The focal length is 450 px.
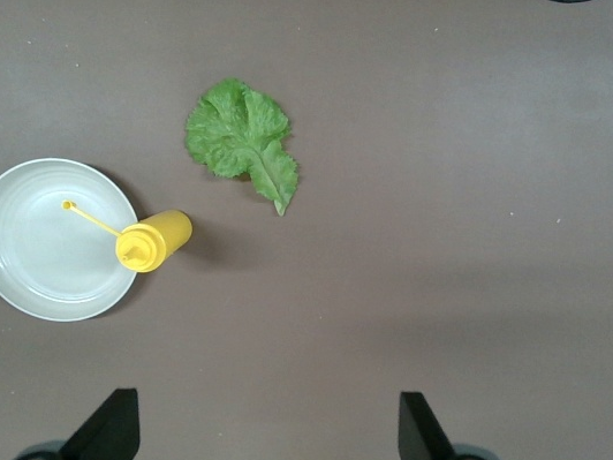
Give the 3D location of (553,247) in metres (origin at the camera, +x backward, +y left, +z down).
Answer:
(-0.592, -0.328, 0.023)

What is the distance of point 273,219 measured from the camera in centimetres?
56.7

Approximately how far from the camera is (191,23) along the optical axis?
528 millimetres

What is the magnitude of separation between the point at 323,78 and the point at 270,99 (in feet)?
0.240

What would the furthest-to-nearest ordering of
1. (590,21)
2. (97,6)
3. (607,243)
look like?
1. (607,243)
2. (590,21)
3. (97,6)

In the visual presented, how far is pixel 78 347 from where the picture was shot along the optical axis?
22.61 inches

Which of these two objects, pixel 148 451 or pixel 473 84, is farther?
pixel 148 451

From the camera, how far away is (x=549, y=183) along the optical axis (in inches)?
22.82

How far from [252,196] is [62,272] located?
25.7 centimetres

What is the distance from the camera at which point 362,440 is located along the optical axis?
2.016 feet

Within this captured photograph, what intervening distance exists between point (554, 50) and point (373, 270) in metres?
0.355

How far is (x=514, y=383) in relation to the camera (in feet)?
2.019

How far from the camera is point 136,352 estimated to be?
57.9cm

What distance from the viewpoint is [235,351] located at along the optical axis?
1.925ft

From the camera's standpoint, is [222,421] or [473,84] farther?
[222,421]

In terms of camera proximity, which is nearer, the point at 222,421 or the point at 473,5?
the point at 473,5

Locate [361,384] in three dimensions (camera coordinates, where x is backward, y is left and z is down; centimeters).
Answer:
(-60.3, -7.4, 21.0)

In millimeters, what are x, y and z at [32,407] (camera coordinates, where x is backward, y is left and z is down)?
(-582, 366, 237)

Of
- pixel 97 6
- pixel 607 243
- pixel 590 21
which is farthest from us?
pixel 607 243

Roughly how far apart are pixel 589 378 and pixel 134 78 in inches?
28.53

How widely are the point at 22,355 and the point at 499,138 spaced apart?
677 mm

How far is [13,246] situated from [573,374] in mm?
762

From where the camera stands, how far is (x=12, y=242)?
542 mm
